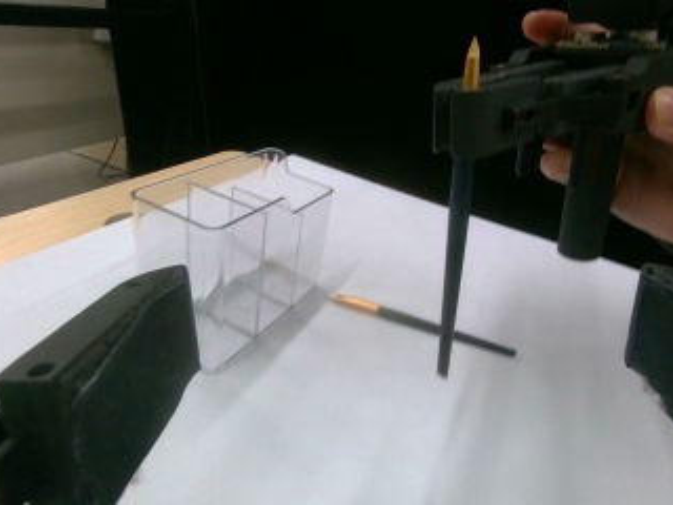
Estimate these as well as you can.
- Estimate the distance between the camera and the pencil at column 457, row 238. I need it in centimeters.
- about 17.6 centimetres
- Of point column 417, row 442 and point column 137, row 116, which has the smaller depth?
- point column 417, row 442
- What's the depth of point column 350, row 280 in this frame? I need it in centimeters.
- about 38.9 centimetres
- depth from camera for point column 552, row 413
I need it in centimeters.
- about 29.0 centimetres
